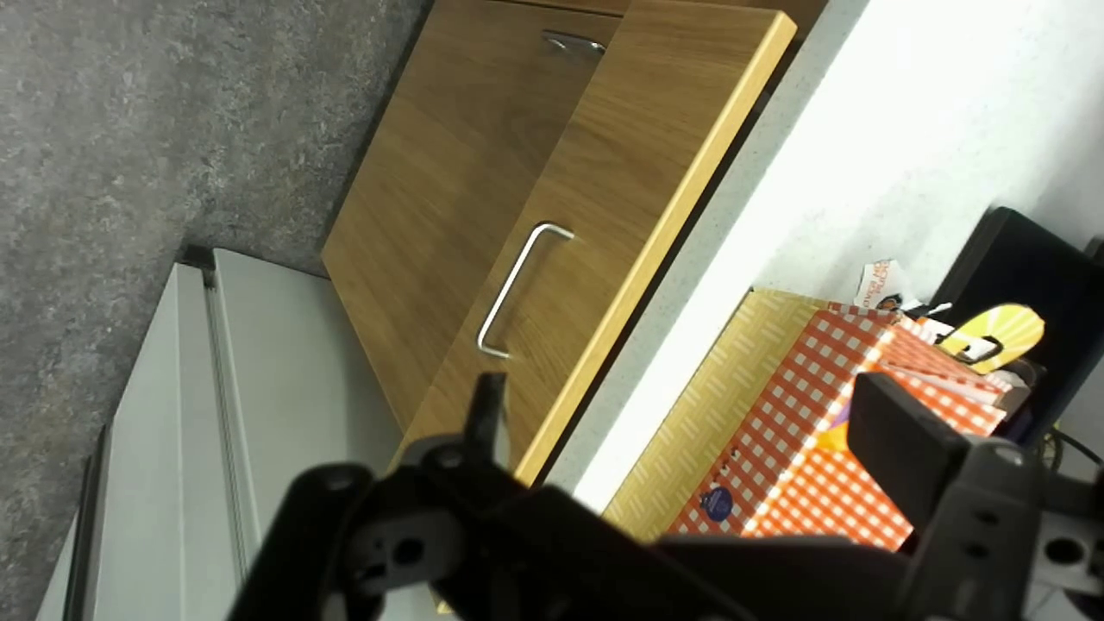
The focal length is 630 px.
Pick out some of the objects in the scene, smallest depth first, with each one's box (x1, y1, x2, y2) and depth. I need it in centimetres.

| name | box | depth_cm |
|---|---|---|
| red checkered box | [668, 304, 1007, 549] | 32.7 |
| wooden drawer | [406, 0, 795, 482] | 41.6 |
| wooden cabinet | [324, 0, 795, 482] | 68.1 |
| wooden drawer | [323, 0, 620, 429] | 73.2 |
| white refrigerator | [38, 250, 401, 621] | 76.6 |

